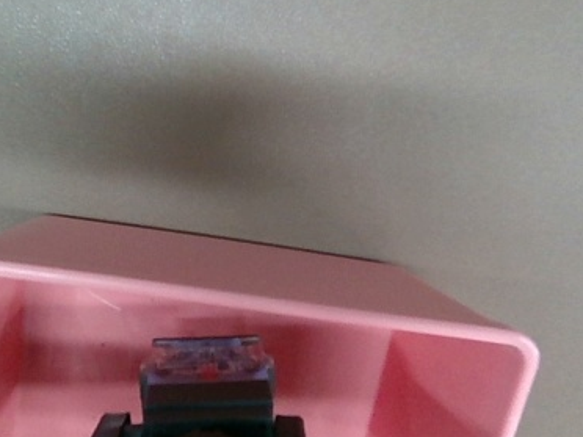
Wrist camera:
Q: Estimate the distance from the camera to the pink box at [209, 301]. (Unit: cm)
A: In this image, the depth of the pink box at [209, 301] is roughly 13.7 cm.
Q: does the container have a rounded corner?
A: yes, it does
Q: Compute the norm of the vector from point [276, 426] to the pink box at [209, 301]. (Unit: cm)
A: The direct distance between point [276, 426] and the pink box at [209, 301] works out to 3.7 cm.
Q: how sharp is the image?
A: a bit soft and grainy
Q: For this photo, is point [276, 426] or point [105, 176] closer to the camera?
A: Point [276, 426] and point [105, 176] differ in depth, and the closer of them is point [276, 426].
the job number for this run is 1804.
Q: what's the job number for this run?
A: 1804
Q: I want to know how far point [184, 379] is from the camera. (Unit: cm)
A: Point [184, 379] lies at roughly 14.2 cm from the camera.
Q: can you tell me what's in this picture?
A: a pink open container sits on a plain greyish surface, with a dark gripper with a clear tip reaching over it from the bottom edge.
